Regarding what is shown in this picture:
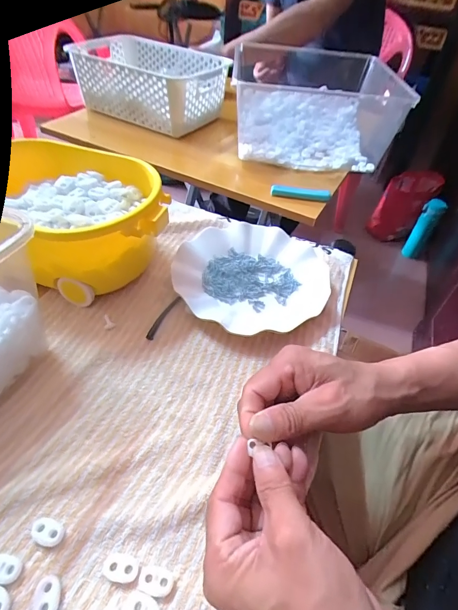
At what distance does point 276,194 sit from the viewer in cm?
59.5

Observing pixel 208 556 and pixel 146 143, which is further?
pixel 146 143

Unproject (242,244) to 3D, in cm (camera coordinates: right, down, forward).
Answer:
(1.8, -8.0, 47.5)

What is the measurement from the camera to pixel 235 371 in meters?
0.352

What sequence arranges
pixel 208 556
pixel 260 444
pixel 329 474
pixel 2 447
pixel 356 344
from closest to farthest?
pixel 208 556, pixel 260 444, pixel 2 447, pixel 329 474, pixel 356 344

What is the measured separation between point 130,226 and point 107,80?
533 millimetres

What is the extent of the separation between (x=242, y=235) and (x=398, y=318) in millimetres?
1129

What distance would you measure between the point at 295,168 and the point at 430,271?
94.7cm

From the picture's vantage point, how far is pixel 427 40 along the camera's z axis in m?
1.332

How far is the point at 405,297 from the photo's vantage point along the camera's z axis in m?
1.389

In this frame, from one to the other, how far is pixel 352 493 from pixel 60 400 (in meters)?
0.318

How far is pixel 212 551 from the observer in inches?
8.07

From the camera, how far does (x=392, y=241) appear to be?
1.392m

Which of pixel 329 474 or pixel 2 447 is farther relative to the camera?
pixel 329 474

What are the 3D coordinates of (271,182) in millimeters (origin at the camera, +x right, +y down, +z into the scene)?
(76, -222, 643)

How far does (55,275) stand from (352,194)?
1.245 m

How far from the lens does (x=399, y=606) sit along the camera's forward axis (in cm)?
29.6

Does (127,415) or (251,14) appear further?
(251,14)

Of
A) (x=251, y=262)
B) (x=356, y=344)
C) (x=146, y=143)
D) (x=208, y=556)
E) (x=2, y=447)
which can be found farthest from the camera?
(x=356, y=344)

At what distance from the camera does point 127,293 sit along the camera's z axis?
402 millimetres

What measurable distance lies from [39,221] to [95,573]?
1.057 ft

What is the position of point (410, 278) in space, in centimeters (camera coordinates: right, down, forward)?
(70.4, -10.3, 137.2)

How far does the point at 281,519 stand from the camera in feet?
0.650
